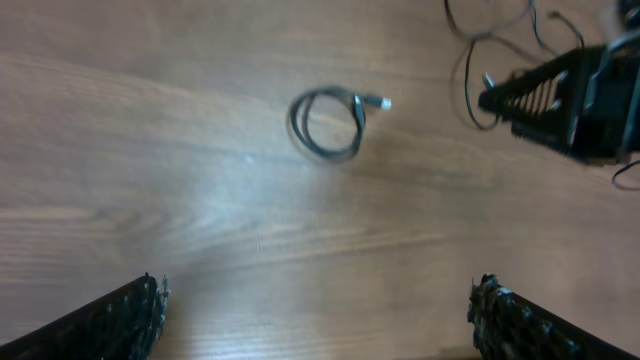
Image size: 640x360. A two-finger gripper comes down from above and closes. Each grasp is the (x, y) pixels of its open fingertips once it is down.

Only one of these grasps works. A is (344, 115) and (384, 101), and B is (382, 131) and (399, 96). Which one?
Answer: A

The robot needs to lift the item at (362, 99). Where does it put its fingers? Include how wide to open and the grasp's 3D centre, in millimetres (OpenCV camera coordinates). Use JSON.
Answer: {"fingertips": [[347, 104], [376, 114]], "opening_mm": 51, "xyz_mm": [64, -108, 497]}

